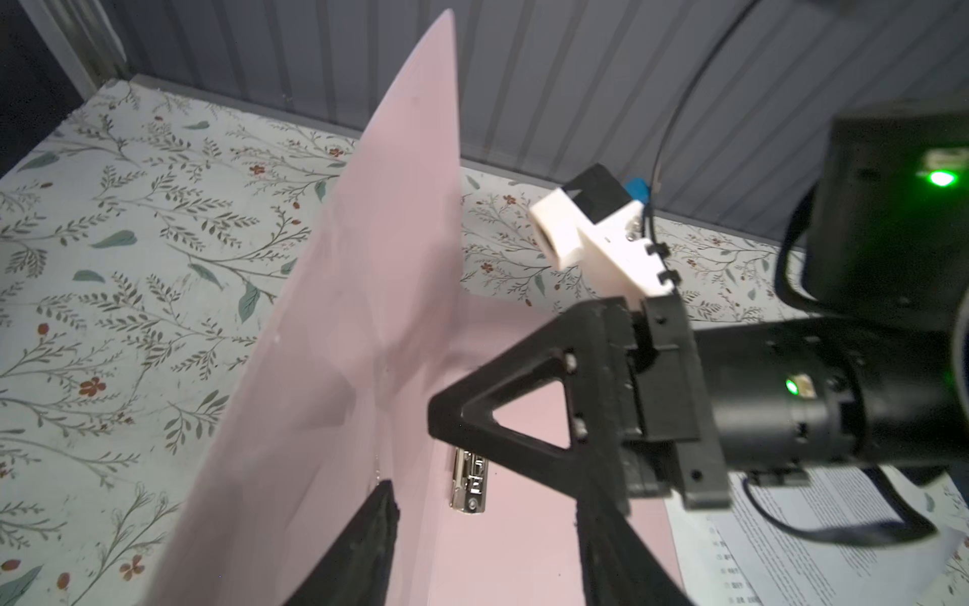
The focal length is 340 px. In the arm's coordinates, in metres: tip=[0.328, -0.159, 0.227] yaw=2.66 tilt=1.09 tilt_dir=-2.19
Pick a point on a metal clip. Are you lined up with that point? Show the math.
Metal clip: pixel (469, 503)
Spot straight below the gripper: (409, 534)
Error right in the picture ≈ 0.046 m
Error up in the picture ≈ 0.021 m
Picture right, in the arm's axes = (cos(yaw), sin(yaw)) = (cos(2.66), sin(2.66)) = (-0.886, 0.463)
Picture up, in the arm's axes = (-sin(yaw), cos(yaw)) = (-0.463, -0.886)
Move = error right · picture right + error up · picture up = 0.046 · (-0.886, 0.463) + 0.021 · (-0.463, -0.886) = (-0.050, 0.003) m
New position = tip + move = (0.328, -0.159) + (-0.050, 0.003) = (0.278, -0.156) m
Distance to move = √((-0.050)² + 0.003²) = 0.050 m
Lined up (within 0.02 m)? 0.050 ≥ 0.02, so no
